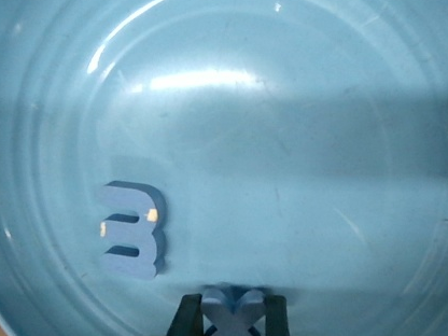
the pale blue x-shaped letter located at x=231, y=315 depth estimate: 15.4 centimetres
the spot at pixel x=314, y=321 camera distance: 15.8 centimetres
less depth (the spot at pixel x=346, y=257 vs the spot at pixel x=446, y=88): the spot at pixel x=446, y=88
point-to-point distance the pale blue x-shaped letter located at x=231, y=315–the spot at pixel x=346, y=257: 4.8 centimetres
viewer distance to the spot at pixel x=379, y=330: 14.7 centimetres
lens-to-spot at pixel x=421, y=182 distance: 14.0 centimetres
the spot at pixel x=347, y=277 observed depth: 15.3 centimetres
